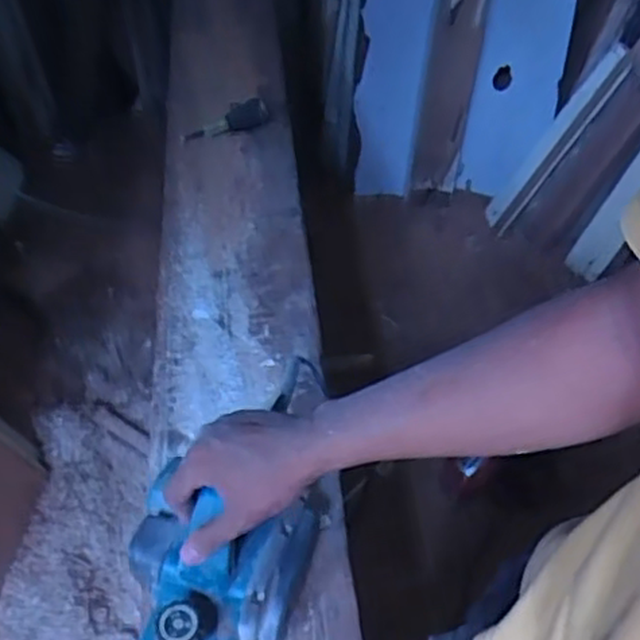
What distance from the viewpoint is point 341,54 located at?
6.950 ft

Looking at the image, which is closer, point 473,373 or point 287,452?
point 473,373

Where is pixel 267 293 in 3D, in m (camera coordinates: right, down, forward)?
(-0.068, -0.035, 0.976)

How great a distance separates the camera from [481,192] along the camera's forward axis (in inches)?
88.62

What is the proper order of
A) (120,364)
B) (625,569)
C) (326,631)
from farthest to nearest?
1. (120,364)
2. (326,631)
3. (625,569)

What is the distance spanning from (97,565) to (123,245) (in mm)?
852

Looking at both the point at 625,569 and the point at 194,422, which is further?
the point at 194,422

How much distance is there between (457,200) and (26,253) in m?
1.223

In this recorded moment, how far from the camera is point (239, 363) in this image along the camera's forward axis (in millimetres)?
895

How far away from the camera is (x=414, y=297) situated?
2091 mm

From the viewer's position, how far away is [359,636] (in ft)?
2.204

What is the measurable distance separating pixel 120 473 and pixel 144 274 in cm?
61.4

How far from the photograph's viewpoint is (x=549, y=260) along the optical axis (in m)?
2.119

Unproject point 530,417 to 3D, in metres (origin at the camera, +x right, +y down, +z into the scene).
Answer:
(0.136, 0.063, 0.488)

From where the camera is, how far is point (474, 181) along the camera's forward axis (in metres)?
2.251

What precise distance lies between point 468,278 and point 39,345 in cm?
119.4

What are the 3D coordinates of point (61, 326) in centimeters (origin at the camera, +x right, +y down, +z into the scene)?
(-54.5, 1.4, 156.8)

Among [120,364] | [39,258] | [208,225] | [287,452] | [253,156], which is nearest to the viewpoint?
[287,452]

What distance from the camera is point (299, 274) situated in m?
0.995

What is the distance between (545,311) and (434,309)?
5.290ft

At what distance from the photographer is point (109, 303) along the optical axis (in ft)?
5.487

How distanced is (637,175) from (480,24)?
57.1cm

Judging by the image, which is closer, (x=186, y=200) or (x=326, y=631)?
(x=326, y=631)
